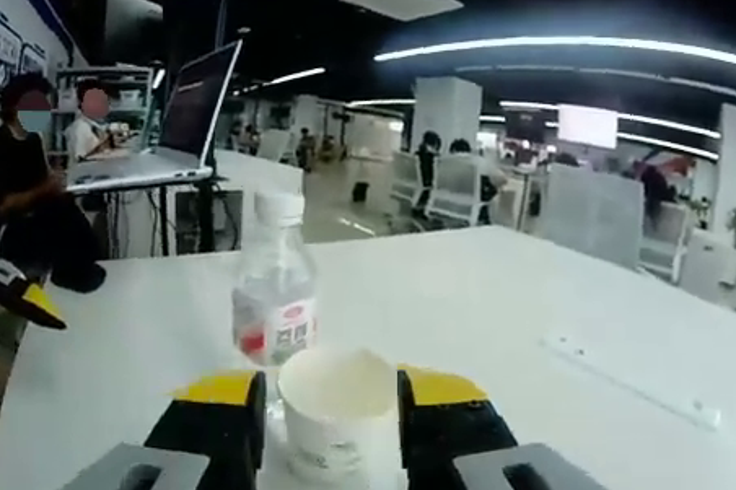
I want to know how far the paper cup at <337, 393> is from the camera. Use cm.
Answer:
17.3 cm.
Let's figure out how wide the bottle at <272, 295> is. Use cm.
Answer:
5.1 cm.
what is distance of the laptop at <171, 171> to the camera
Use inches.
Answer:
21.6 in.
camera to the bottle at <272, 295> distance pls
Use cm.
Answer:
21.1 cm.
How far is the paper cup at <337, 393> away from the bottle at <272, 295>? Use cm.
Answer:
7.3 cm.
